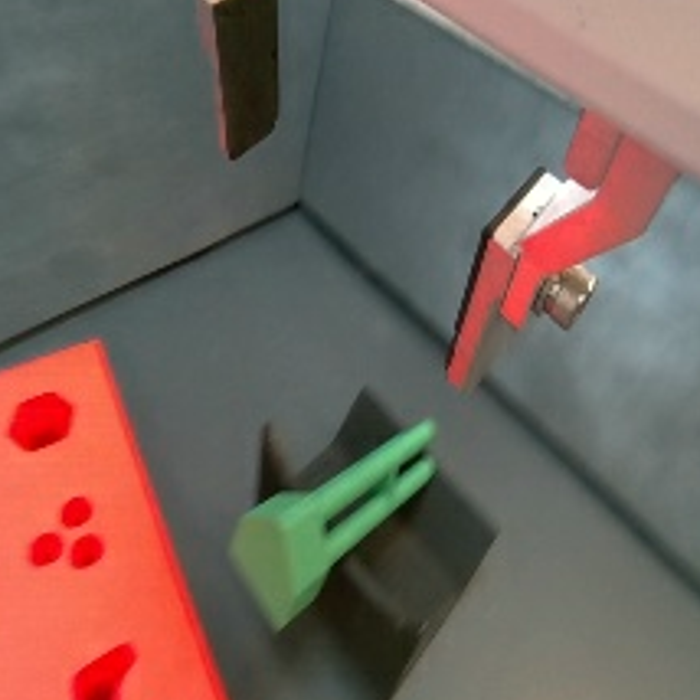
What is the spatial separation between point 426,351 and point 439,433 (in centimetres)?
7.3

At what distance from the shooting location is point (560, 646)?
1.124ft

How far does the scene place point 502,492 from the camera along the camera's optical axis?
1.325ft

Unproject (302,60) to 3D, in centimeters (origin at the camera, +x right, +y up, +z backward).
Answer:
(-5.3, 24.3, -56.3)

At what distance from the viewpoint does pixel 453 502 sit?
0.35m

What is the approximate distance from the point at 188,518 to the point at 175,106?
29.3cm

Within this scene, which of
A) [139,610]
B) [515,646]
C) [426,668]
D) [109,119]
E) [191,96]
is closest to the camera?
[139,610]

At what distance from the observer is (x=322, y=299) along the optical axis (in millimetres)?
490

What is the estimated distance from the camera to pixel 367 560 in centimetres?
34.0

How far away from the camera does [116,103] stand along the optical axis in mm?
432

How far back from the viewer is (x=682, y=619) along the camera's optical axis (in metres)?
0.37

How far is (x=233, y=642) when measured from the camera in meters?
0.30

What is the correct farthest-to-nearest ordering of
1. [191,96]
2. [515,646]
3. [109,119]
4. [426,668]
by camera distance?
[191,96] → [109,119] → [515,646] → [426,668]

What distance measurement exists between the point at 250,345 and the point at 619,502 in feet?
1.01

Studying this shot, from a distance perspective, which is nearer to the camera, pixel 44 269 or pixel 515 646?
pixel 515 646

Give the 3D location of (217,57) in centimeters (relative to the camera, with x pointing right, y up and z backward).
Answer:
(-3.3, 5.5, -12.5)

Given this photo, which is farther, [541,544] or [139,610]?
[541,544]

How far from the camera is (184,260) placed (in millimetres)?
482

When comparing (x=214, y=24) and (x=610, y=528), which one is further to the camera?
(x=610, y=528)

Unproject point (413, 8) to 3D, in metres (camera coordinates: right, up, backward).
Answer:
(0.070, 0.283, -0.562)

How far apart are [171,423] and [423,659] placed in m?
0.21

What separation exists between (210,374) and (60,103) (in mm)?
211

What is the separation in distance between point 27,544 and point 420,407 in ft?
0.96
